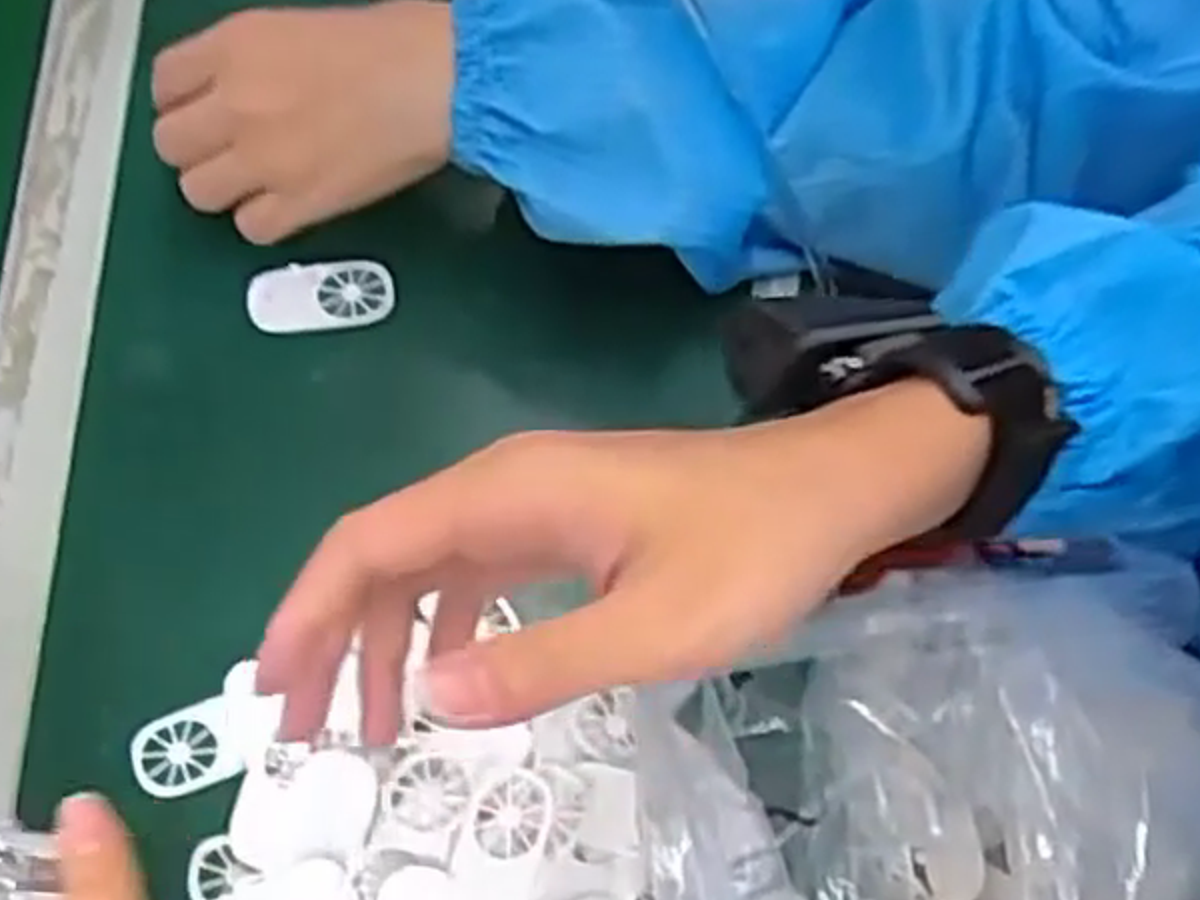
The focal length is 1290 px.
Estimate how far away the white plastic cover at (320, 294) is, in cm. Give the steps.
Endpoints: (245, 303), (396, 293)
Physical size ≈ 6.2 cm
Size in the image = √((396 - 245)² + (303 - 293)²) = 151 px
Distance from the camera = focal length × physical size / size in the image = 1290 × 6.2 / 151 = 53.0 cm
